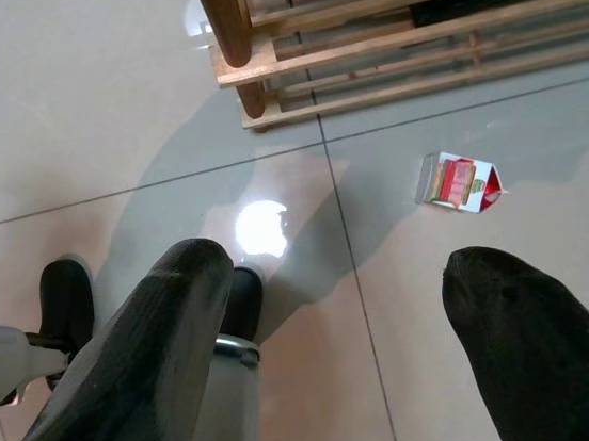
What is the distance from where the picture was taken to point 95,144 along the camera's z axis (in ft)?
2.080

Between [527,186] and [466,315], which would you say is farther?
[527,186]

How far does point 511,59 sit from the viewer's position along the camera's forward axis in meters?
0.606

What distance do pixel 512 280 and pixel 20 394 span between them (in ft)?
2.065

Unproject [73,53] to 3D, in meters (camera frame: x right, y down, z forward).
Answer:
(-0.328, -0.247, 0.629)

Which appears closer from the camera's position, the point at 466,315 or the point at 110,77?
the point at 466,315

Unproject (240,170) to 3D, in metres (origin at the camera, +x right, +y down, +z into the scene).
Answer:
(-0.080, -0.072, 0.632)

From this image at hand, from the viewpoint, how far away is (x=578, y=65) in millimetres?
615

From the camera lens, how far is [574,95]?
61.6cm

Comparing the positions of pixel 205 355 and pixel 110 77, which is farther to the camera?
pixel 110 77

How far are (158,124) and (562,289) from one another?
0.632 metres

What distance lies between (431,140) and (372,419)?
0.431 m

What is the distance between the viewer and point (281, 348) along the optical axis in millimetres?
638

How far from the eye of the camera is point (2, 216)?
25.17 inches

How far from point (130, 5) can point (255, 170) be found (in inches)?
11.98

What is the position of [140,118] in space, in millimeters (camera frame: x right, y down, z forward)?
(-229, -150, 631)

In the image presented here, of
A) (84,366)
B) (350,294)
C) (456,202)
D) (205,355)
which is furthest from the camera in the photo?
(350,294)

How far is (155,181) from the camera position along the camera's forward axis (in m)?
0.634

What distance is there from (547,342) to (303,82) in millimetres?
611

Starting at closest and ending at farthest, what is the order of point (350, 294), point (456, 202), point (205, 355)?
point (205, 355) < point (456, 202) < point (350, 294)

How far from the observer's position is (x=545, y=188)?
24.37 inches

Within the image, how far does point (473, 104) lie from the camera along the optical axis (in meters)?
0.619

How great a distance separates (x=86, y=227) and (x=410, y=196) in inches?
19.20
